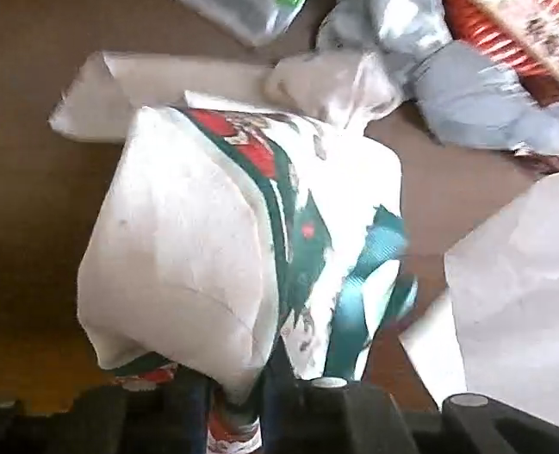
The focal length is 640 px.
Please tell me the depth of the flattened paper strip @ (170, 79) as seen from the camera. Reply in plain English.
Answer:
I'd estimate 10.7 inches.
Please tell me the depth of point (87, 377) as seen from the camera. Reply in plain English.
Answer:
I'd estimate 12.3 inches.
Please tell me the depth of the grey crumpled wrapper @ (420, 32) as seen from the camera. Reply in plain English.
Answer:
I'd estimate 11.1 inches.
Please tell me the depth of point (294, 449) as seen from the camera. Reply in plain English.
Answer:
I'd estimate 3.7 inches.
